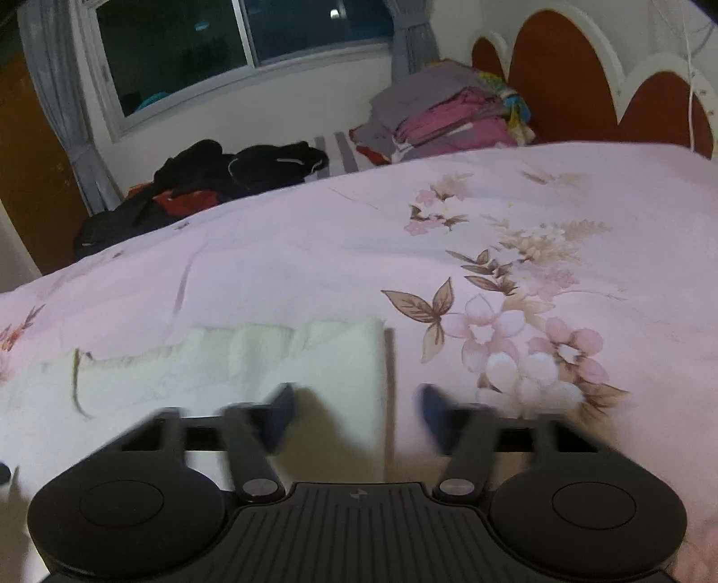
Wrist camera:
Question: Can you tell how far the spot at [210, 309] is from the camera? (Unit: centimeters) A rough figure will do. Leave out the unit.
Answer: 24

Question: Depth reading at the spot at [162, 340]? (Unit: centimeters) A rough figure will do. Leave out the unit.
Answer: 23

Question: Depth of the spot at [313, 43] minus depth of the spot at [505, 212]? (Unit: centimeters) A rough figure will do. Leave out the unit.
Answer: 104

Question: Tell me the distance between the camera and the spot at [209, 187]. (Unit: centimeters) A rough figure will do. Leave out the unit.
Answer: 104

